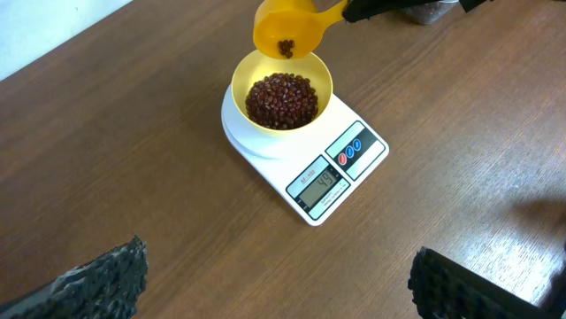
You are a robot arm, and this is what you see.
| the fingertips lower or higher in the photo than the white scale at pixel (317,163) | lower |
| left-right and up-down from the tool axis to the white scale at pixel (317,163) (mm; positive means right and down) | 43, 97 |
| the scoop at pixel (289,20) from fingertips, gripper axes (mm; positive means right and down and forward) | 5, -71, 210 |
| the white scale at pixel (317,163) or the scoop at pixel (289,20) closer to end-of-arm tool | scoop |
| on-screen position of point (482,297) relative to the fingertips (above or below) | below |
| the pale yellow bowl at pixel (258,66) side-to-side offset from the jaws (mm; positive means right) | -33 |
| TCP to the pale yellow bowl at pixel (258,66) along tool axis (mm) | 318 |
